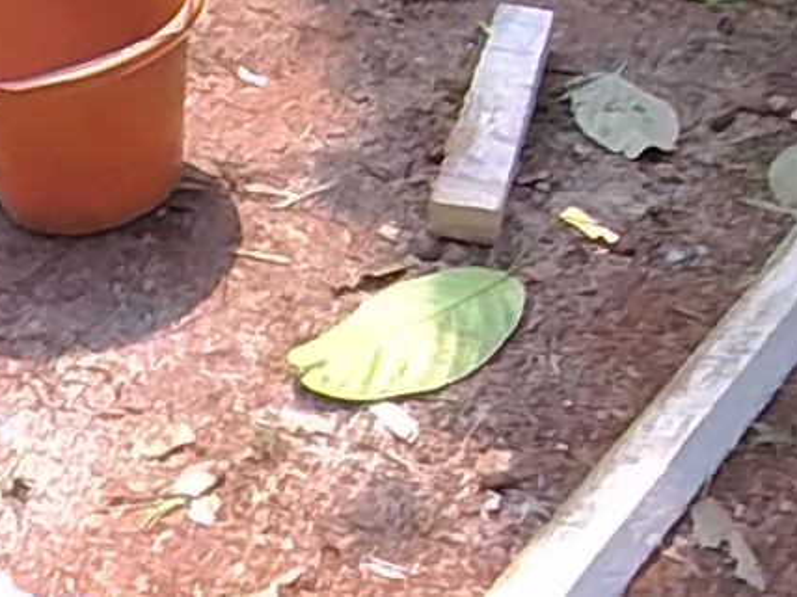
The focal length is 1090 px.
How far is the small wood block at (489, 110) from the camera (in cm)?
95.7
